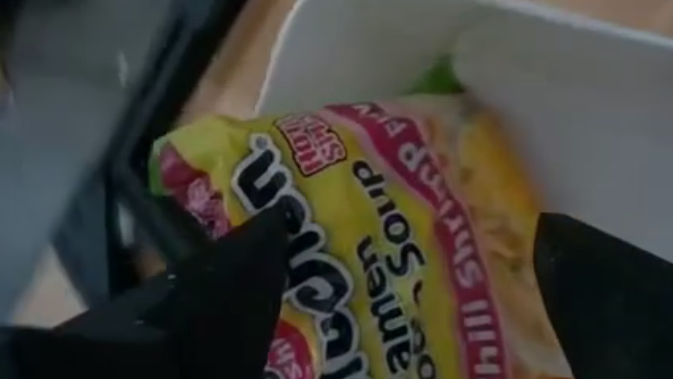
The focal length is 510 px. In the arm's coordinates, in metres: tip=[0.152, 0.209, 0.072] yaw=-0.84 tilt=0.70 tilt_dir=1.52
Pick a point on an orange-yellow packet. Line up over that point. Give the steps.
Orange-yellow packet: at (406, 283)
Where the gripper would land: (488, 231)
Gap right in the picture ≈ -0.011 m
Gap up in the picture ≈ -0.012 m
Picture right, in the arm's axes = (cos(yaw), sin(yaw)) = (cos(-0.84), sin(-0.84)) = (0.667, -0.745)
Picture up, in the arm's axes = (-sin(yaw), cos(yaw)) = (0.745, 0.667)
Move = gap right * picture right + gap up * picture up = -0.011 * (0.667, -0.745) + (-0.012) * (0.745, 0.667) = (-0.016, 0.000) m
New position = tip + move = (0.152, 0.209) + (-0.016, 0.000) = (0.136, 0.209) m
Distance to move = sqrt((-0.016)^2 + 0.000^2) = 0.016 m
Already lined up (within 0.02 m)? 0.016 < 0.02, so yes
